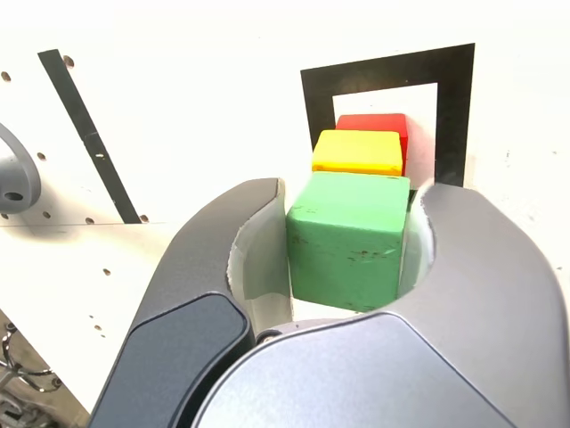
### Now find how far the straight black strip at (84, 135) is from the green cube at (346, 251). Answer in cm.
approx 25.9cm

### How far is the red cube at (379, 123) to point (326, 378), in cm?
It's about 18.0cm.

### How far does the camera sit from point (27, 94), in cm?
Close to 27.4cm.

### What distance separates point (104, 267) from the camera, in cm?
Estimated at 37.2cm.

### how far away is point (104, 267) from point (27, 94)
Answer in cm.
I get 18.2cm.

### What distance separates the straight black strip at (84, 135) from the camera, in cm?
I'd say 28.2cm.

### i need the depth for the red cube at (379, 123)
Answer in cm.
20.7cm or so.

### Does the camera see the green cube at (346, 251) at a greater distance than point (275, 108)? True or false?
false

